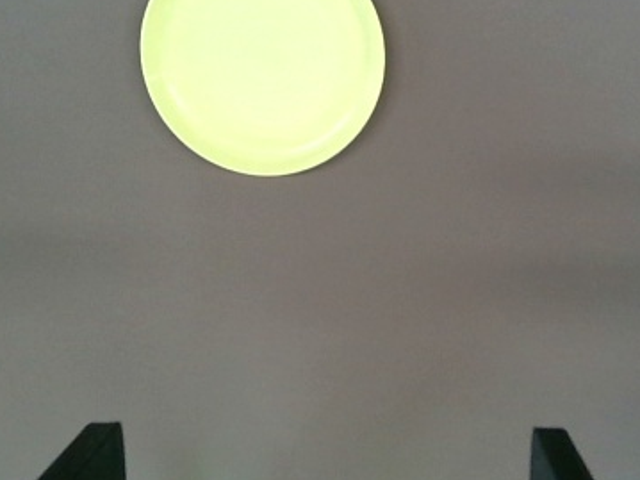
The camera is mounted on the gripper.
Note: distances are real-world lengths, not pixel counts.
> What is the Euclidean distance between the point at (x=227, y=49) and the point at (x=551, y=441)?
45.4 cm
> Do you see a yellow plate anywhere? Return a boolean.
true
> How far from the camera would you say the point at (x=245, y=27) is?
52.6 cm
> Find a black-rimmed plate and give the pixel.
can't see any black-rimmed plate
